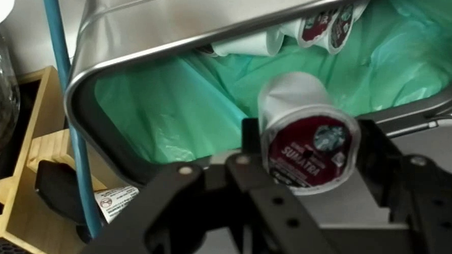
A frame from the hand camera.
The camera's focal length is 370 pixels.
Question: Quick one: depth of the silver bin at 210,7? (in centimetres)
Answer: 18.5 cm

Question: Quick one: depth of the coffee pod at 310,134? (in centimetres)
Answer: 14.8 cm

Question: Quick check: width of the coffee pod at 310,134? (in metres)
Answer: 0.040 m

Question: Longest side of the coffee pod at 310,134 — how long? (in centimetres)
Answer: 5.7 cm

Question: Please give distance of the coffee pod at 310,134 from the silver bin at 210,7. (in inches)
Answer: 3.2 in

